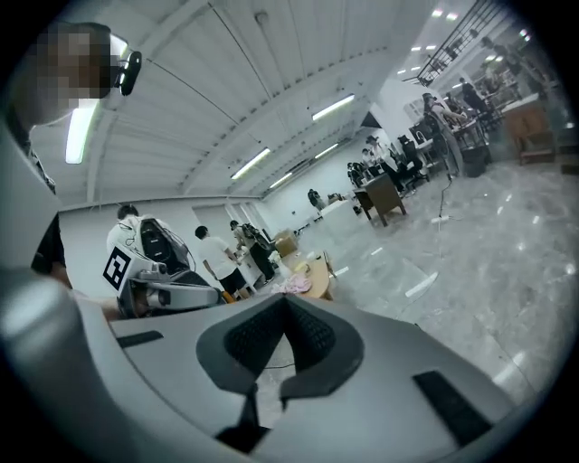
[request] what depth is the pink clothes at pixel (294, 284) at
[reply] approximately 1032 mm
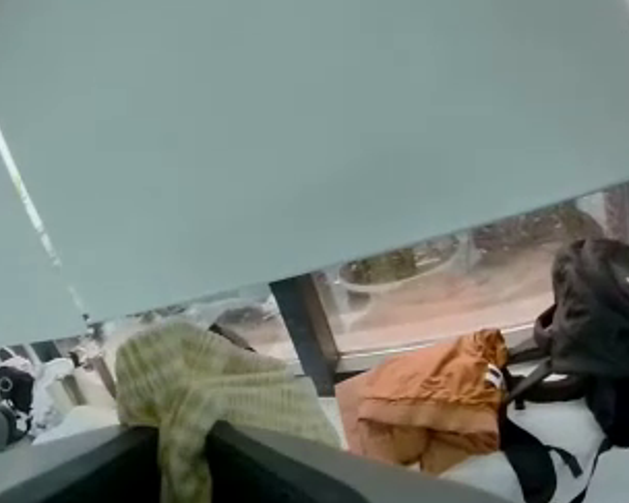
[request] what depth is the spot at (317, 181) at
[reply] approximately 660 mm
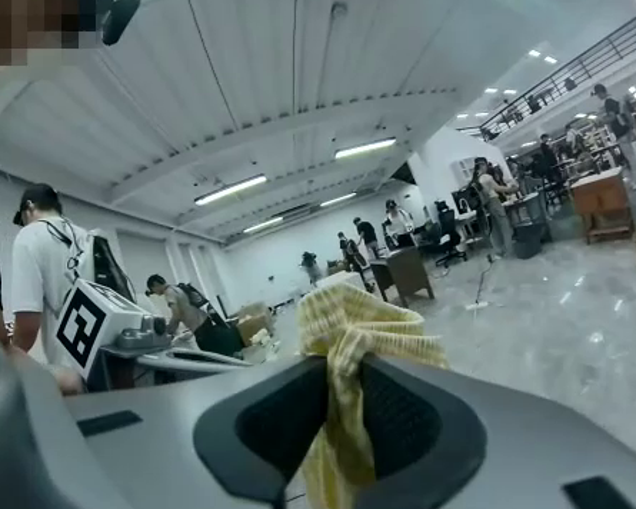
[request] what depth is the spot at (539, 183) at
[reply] approximately 2543 mm
